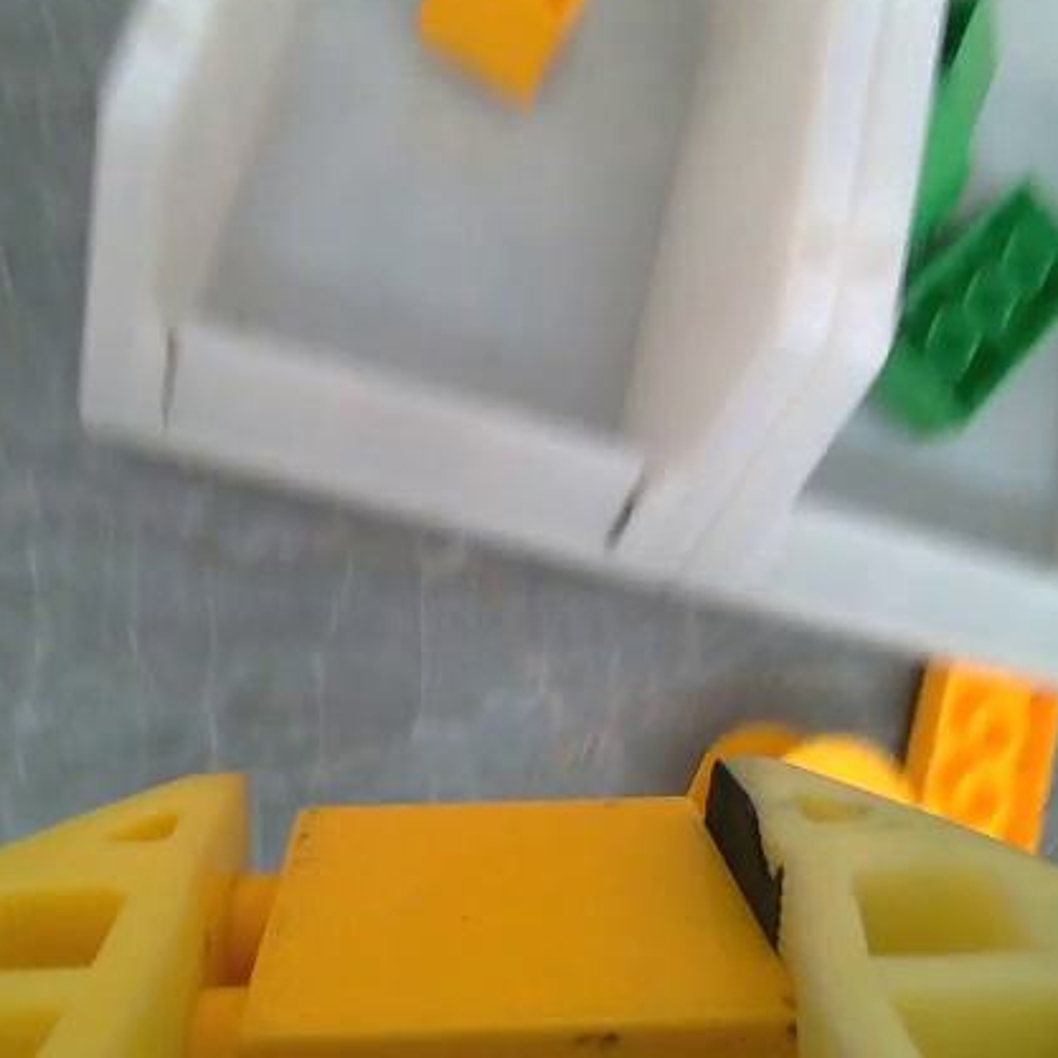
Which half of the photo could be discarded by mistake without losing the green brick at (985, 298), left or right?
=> Left.
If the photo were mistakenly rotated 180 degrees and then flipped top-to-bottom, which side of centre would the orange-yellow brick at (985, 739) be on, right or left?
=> Left.
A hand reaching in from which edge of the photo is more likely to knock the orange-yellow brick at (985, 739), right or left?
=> Right.
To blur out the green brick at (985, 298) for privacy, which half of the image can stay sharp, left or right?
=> Left.
